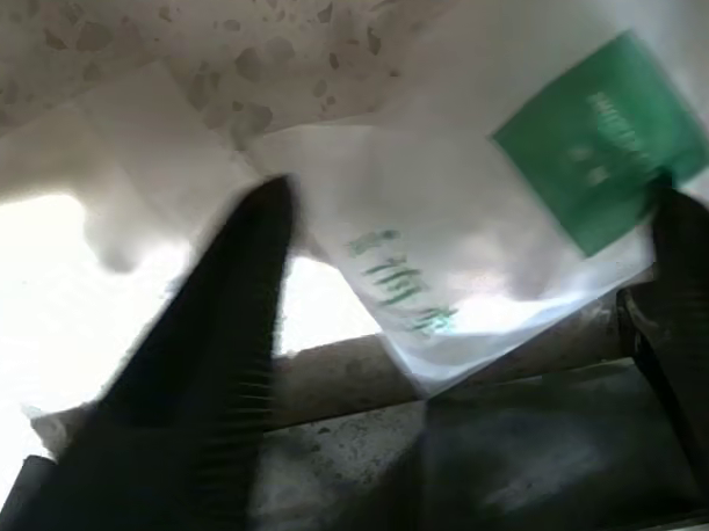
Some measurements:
**Question:** Which one is farther, camera-wise: the surface at <413, 306> or the surface at <295, 423>?
**Answer:** The surface at <295, 423>

**Question:** which is nearer, the surface at <354, 503> or the surface at <609, 259>
**Answer:** The surface at <609, 259>

**Question:** Between the surface at <609, 259> and the small squarish packet @ <480, 199>, what's the distance?
**Answer:** Approximately 0.024 m

**Question:** What depth would a depth sensor at the camera report for the small squarish packet @ <480, 199>?
**Answer:** Approximately 0.125 m

**Question:** If I'm looking through this camera, how far away is the surface at <482, 104>?
**Answer:** Approximately 0.121 m

**Question:** Give the depth of the surface at <616, 526> relative to the camera.
**Answer:** Approximately 0.128 m

**Question:** The surface at <662, 167> is how far from the camera?
**Answer:** Approximately 0.117 m

**Question:** Estimate, in the real 3D scene, the distance from the surface at <616, 526> to the surface at <482, 104>.
**Answer:** Approximately 0.076 m

